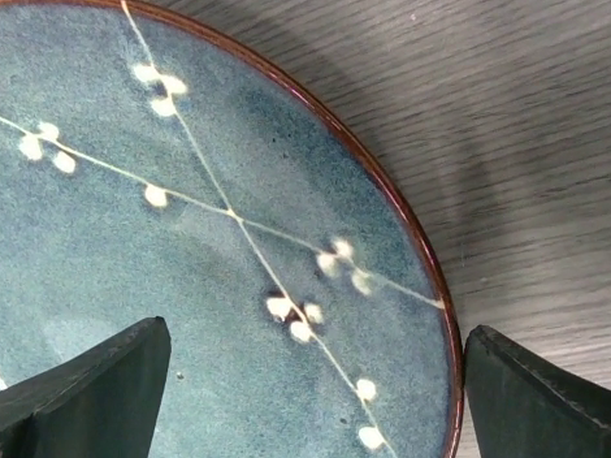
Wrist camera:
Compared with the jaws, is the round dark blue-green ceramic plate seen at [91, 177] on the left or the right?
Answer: Looks like left.
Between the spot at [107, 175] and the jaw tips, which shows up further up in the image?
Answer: The spot at [107, 175] is further up in the image.
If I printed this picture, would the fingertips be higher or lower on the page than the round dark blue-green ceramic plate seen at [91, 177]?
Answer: In the picture, the fingertips appear lower than the round dark blue-green ceramic plate seen at [91, 177].
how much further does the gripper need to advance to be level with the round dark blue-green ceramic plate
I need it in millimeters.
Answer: 48 millimetres ahead.
